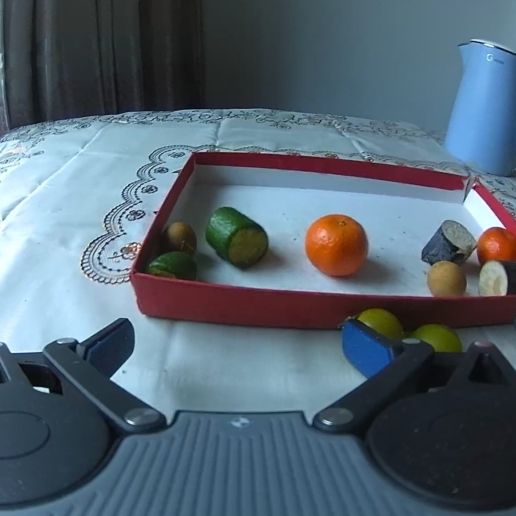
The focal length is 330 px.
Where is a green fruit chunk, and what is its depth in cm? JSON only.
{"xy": [235, 237], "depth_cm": 21.4}
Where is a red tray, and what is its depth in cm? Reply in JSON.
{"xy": [400, 204], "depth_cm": 31.2}
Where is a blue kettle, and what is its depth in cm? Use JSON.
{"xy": [487, 136], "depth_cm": 42.5}
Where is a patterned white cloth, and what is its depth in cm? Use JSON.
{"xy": [18, 249], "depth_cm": 24.0}
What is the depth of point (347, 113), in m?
1.121
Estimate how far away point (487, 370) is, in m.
0.073
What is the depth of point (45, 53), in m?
0.589
